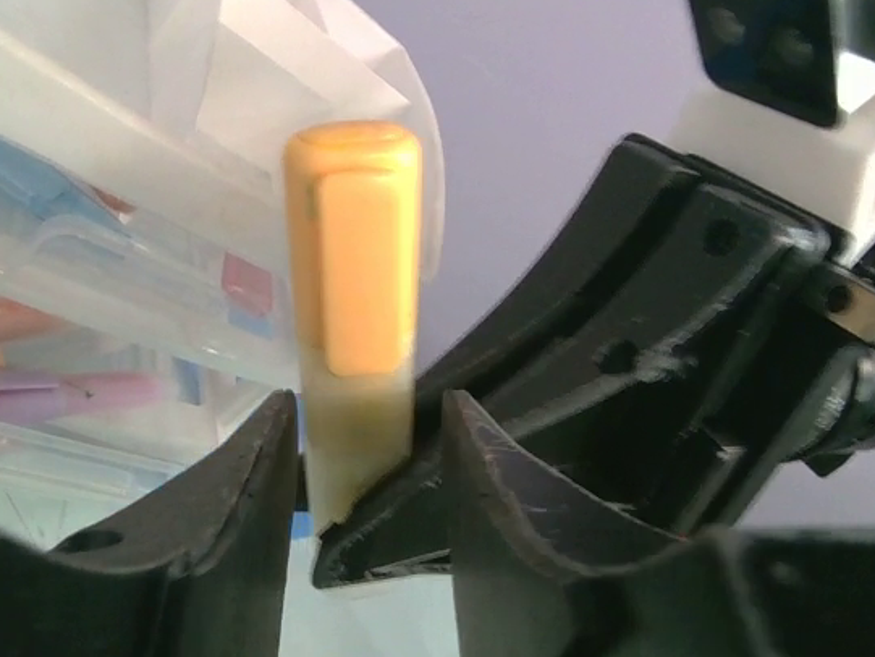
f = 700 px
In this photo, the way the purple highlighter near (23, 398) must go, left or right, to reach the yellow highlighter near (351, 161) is right.
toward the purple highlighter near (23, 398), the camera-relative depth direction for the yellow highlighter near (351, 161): farther
